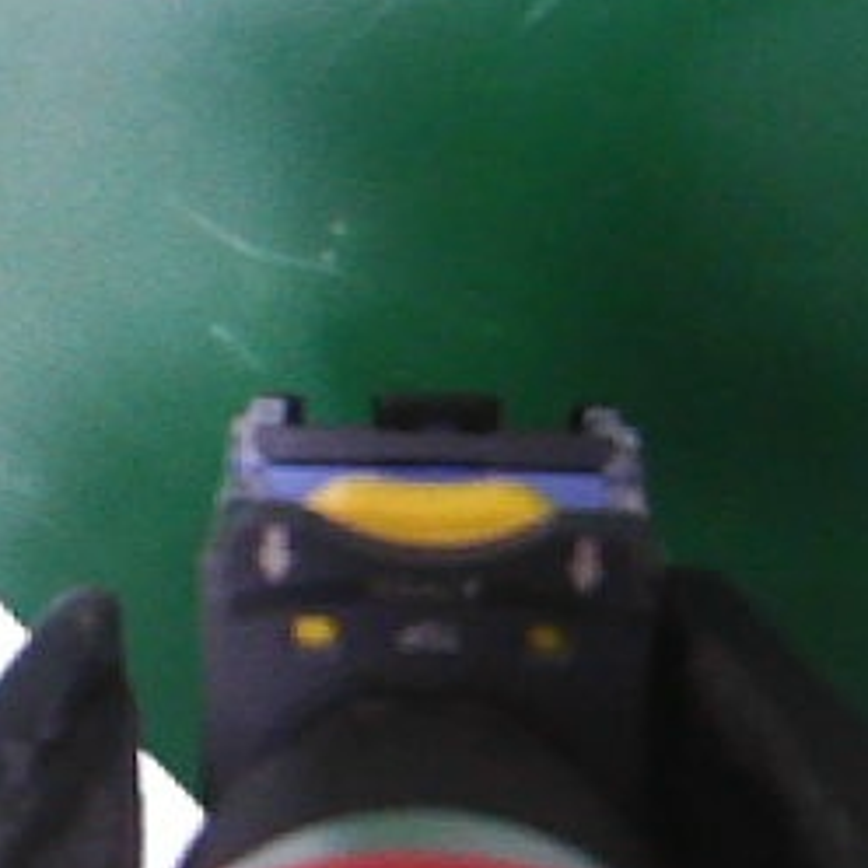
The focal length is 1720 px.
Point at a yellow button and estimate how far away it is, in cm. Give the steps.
Pixel: (491, 509)
Endpoints: (309, 506), (550, 517)
Apparent size = sqrt((550 - 309)^2 + (517 - 506)^2) = 241 px
True size ≈ 1.5 cm
Distance from the camera = focal length * true size / apparent size = 1720 * 1.5 / 241 = 10.7 cm
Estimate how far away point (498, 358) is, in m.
0.171
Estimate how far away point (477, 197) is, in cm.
16.8
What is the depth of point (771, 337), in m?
0.169
